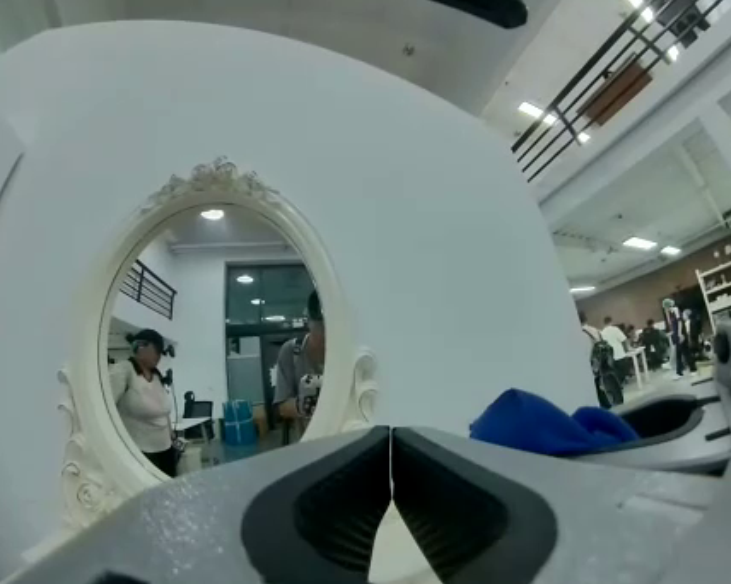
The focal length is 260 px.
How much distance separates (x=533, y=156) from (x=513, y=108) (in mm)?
1244

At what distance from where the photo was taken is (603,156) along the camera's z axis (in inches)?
69.81

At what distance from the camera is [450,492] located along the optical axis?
65 millimetres

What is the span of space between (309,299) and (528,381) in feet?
1.872

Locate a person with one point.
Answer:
(147, 398)

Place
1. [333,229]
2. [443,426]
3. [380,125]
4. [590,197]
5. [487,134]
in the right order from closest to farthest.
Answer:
[443,426], [333,229], [380,125], [487,134], [590,197]

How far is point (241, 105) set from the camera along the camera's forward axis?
64.0cm

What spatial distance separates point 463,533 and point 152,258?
2.144ft

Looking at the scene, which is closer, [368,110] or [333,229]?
[333,229]

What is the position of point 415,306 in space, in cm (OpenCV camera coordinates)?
(11.1, 3.2, 56.1)

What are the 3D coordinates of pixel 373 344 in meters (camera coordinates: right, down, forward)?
(0.015, 0.104, 0.510)

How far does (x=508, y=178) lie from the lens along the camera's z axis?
0.845 metres

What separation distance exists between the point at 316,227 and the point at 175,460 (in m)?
0.534

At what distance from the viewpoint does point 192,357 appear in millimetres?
451

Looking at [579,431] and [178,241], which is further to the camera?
[178,241]

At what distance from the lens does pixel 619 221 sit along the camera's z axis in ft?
9.110

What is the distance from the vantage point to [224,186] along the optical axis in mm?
515

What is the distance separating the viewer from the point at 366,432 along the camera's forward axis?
0.325 ft
